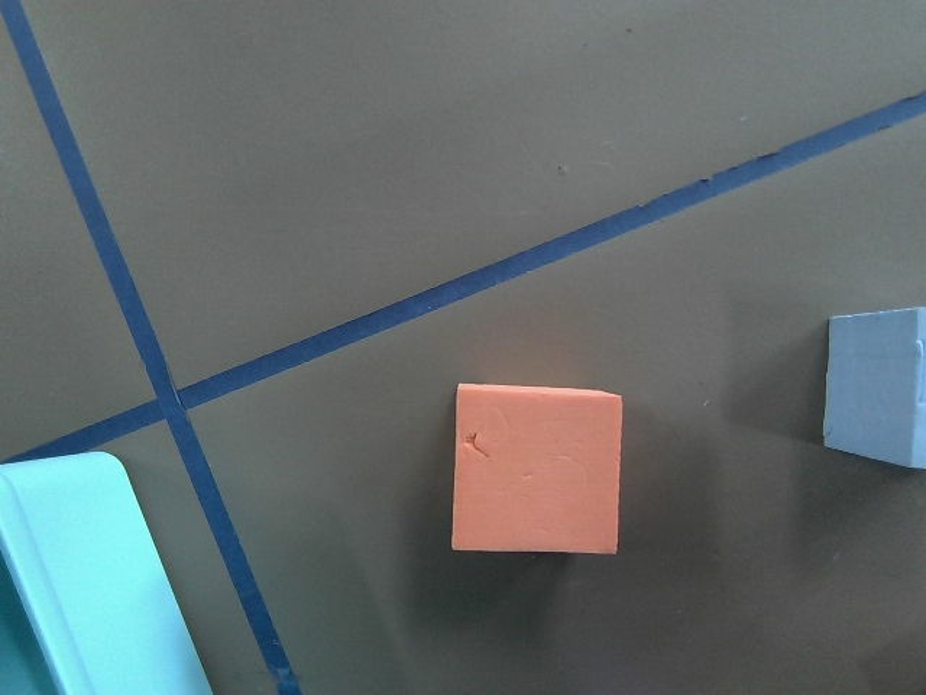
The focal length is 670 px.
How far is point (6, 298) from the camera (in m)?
0.308
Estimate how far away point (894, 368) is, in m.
0.269
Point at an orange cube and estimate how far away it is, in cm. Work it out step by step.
Location: (538, 448)
Endpoints: (534, 550), (540, 387)
Span in the image = √((540 − 534)² + (550 − 387)²) = 163 px
Physical span ≈ 6.1 cm
Distance = focal length × physical span / span in the image = 670 × 6.1 / 163 = 25.1 cm
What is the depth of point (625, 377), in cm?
31.4
